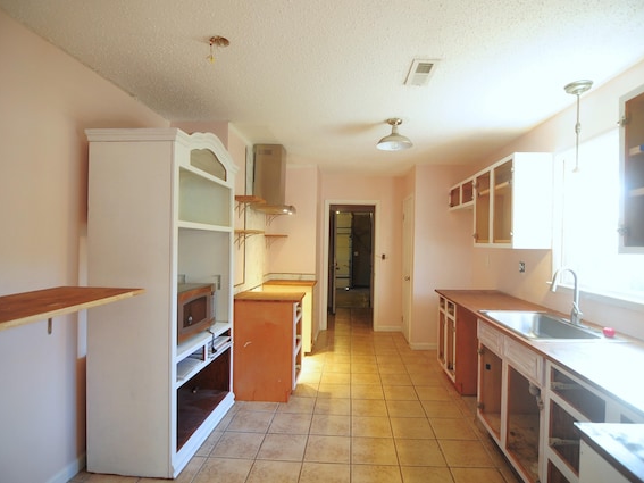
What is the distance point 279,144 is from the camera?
3.35 metres

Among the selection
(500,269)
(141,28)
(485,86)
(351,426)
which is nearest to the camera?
(141,28)

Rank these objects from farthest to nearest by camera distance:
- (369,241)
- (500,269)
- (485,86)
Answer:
1. (369,241)
2. (500,269)
3. (485,86)

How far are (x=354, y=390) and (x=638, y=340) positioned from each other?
6.97 ft

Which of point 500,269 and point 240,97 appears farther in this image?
point 500,269

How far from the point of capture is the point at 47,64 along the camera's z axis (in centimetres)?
167

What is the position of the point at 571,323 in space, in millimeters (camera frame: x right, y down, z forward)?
(1602, 523, 1834)

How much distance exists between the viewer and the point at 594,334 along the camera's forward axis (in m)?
1.65

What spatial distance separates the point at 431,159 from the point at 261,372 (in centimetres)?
310

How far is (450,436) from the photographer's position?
2139 mm

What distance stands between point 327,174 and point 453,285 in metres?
2.47

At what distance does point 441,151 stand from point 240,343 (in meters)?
2.95

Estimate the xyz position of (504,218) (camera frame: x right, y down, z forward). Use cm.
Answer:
(163, -20, 258)

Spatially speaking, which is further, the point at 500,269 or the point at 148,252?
the point at 500,269

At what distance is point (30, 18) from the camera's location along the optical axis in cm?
151

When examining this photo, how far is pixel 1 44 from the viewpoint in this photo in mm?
1469

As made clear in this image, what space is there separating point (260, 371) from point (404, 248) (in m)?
2.77

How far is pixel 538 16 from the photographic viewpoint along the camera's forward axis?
1316mm

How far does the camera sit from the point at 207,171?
232cm

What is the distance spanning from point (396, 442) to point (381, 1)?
103 inches

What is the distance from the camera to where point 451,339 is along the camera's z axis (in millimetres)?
2878

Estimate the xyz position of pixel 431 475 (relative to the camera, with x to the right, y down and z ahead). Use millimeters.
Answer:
(665, 1415, 1782)
